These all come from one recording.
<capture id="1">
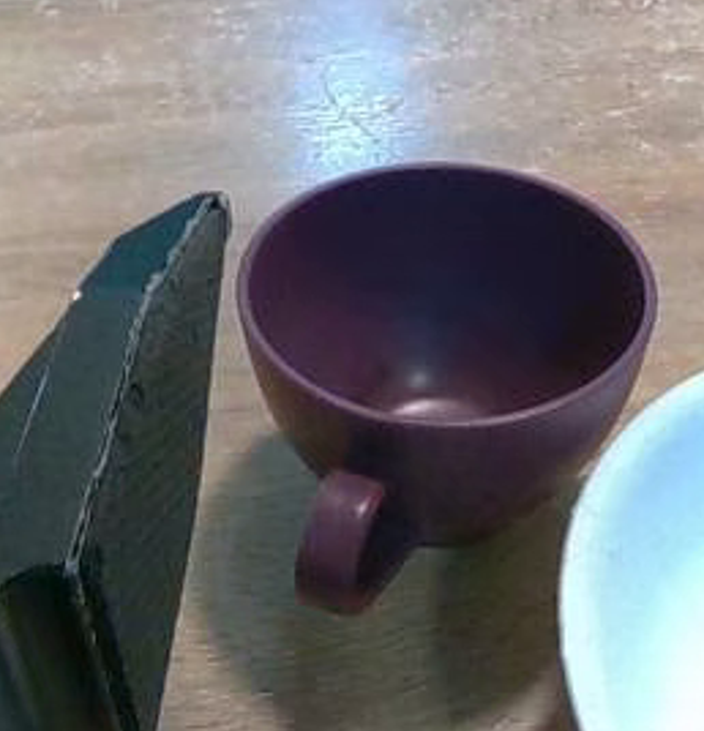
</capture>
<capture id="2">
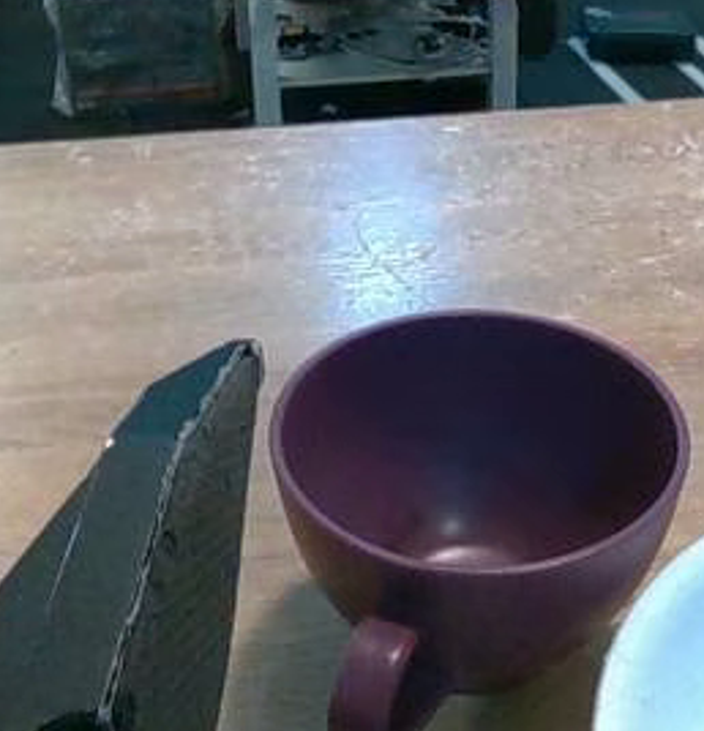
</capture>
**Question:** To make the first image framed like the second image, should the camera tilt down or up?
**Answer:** Up.

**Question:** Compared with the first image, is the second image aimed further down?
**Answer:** No.

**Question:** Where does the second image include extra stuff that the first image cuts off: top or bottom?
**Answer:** Top.

